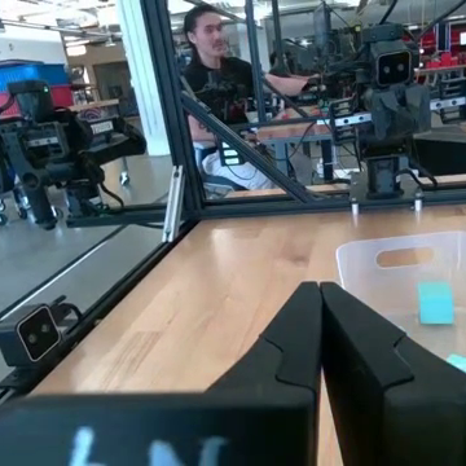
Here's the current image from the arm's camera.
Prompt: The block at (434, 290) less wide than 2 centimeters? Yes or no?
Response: No.

